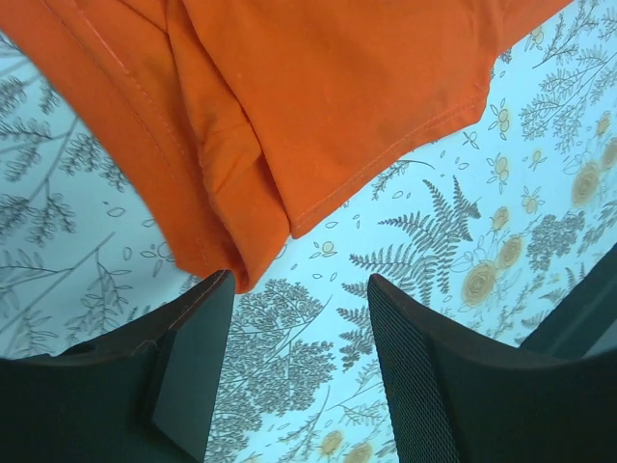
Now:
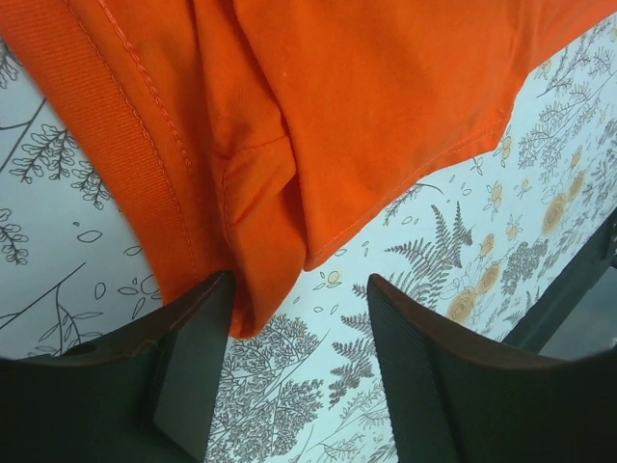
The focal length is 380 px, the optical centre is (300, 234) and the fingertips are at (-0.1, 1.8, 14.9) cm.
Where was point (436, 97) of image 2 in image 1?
[391, 80]
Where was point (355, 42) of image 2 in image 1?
[302, 44]
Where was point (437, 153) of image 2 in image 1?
[411, 130]
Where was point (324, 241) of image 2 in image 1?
[302, 210]
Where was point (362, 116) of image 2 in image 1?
[320, 102]
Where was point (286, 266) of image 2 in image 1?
[271, 232]
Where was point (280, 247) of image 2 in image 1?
[262, 214]
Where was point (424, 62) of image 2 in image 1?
[373, 51]
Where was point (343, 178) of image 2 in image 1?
[311, 155]
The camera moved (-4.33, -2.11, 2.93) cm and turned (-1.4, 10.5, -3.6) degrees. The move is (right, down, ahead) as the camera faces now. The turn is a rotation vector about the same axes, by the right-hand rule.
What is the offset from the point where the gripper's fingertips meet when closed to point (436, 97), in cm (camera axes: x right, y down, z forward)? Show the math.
Same point in image 1: (391, 80)
Lens distortion: small
Corrected for the turn = (391, 80) rotated by (1.4, -10.5, 3.6) degrees = (330, 77)
Disparity in x = 330 − 436 = -106 px
Pixels from centre = 330 − 300 = 30 px
Depth = (focal length × move right − pixels from centre × move ahead) ÷ disparity = (380 × (-4.33) − 30 × 2.93) ÷ (-106) = (-1645.4 − 87.9) ÷ (-106) = -1733.3 ÷ (-106) = 16.4 cm
Right of the camera = (x − centre x) × depth ÷ focal length = (436 − 300) × 16.4 ÷ 380 = 5.9 cm
Down from the camera = (y − centre y) × depth ÷ focal length = (97 − 234) × 16.4 ÷ 380 = -5.9 cm
Offset = (right, down, depth) − fingertips = (5.9, -5.9, 16.4) − (-0.1, 1.8, 14.9) = (6.0, -7.7, 1.5) cm
Between the fingers? no
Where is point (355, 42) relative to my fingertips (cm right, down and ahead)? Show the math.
Same point in image 1: (302, 44)
Lens distortion: small
Corrected for the turn = (302, 44) rotated by (1.4, -10.5, 3.6) degrees = (244, 28)
Disparity in x = 244 − 355 = -111 px
Pixels from centre = 244 − 300 = -56 px
Depth = (focal length × move right − pixels from centre × move ahead) ÷ disparity = (380 × (-4.33) − (-56) × 2.93) ÷ (-111) = (-1645.4 − (-164.08)) ÷ (-111) = -1481.32 ÷ (-111) = 13.3 cm
Right of the camera = (x − centre x) × depth ÷ focal length = (355 − 300) × 13.3 ÷ 380 = 1.9 cm
Down from the camera = (y − centre y) × depth ÷ focal length = (42 − 234) × 13.3 ÷ 380 = -6.7 cm
Offset = (right, down, depth) − fingertips = (1.9, -6.7, 13.3) − (-0.1, 1.8, 14.9) = (2.0, -8.5, -1.6) cm
Between the fingers? no
